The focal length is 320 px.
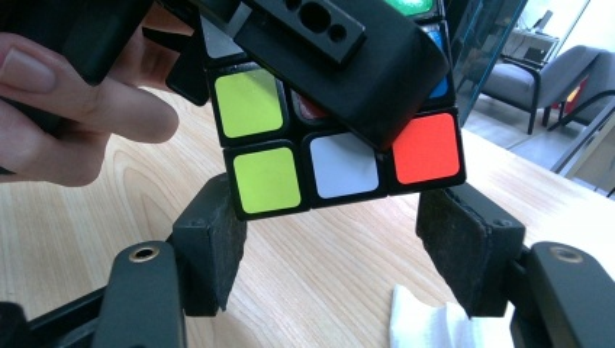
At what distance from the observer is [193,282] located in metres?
0.070

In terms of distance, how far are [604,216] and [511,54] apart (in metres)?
3.647

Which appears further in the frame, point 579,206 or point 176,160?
point 579,206

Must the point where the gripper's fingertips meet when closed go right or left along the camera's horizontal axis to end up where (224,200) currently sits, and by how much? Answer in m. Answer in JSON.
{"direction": "left", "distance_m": 0.030}

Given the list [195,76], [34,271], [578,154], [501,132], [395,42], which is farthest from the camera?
[501,132]

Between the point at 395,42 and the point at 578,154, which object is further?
the point at 578,154

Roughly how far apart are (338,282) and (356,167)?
0.134 meters

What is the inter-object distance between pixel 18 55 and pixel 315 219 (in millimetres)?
195

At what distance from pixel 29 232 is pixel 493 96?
10.796ft

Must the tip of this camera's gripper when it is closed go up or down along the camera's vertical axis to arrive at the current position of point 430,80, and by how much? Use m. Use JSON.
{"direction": "up", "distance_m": 0.028}

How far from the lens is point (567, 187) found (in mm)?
397

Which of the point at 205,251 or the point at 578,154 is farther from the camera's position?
the point at 578,154

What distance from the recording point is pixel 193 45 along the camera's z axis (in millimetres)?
123

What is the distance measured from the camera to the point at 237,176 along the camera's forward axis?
3.26 inches

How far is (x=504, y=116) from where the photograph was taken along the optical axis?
3.135 m

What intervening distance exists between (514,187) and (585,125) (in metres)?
3.476

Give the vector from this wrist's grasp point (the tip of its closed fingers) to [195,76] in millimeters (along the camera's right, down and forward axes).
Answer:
(-54, -46, 15)

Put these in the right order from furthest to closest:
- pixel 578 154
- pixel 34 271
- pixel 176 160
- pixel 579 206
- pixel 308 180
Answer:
pixel 578 154 → pixel 579 206 → pixel 176 160 → pixel 34 271 → pixel 308 180

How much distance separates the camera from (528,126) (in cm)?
287.7

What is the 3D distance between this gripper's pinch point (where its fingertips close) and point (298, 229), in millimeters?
127

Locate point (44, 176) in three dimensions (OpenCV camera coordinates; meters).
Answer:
(-0.091, 0.001, 0.108)

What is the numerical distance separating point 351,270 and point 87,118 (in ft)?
0.559

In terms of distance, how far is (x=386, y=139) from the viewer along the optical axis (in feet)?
0.249

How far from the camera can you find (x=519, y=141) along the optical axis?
2.581 metres

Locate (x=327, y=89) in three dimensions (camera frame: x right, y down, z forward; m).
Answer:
(0.005, -0.019, 0.072)

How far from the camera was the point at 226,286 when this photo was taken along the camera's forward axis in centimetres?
7.8

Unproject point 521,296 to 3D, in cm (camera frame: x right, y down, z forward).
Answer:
(4.6, 2.6, 6.7)
